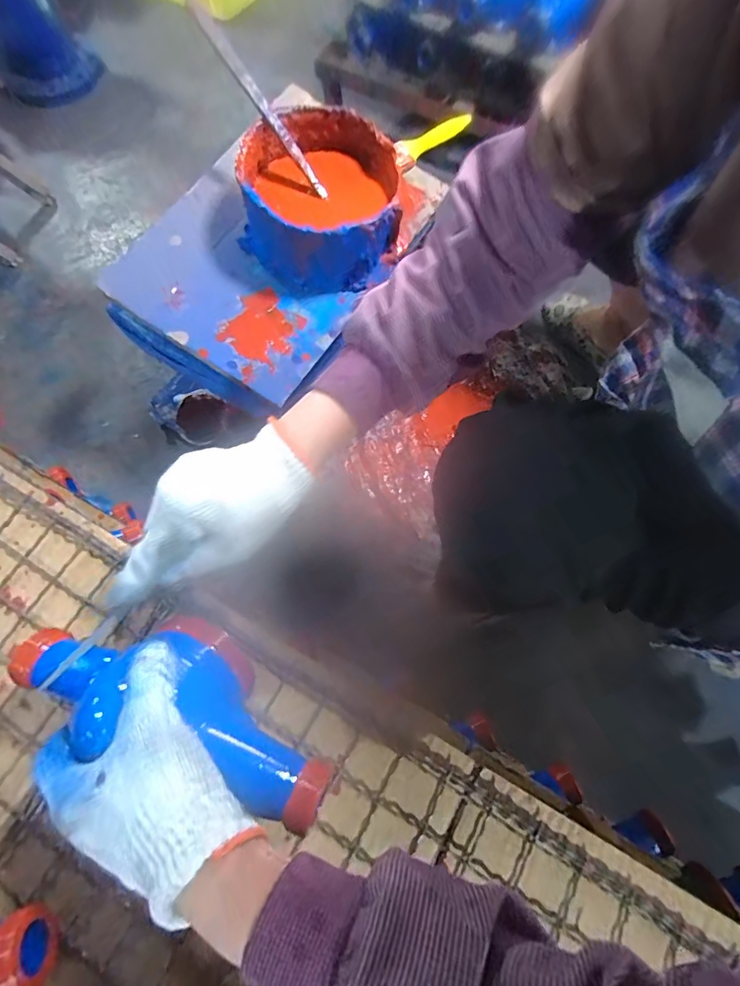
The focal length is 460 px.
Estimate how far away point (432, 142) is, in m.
0.58
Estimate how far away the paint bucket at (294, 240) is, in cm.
51.2
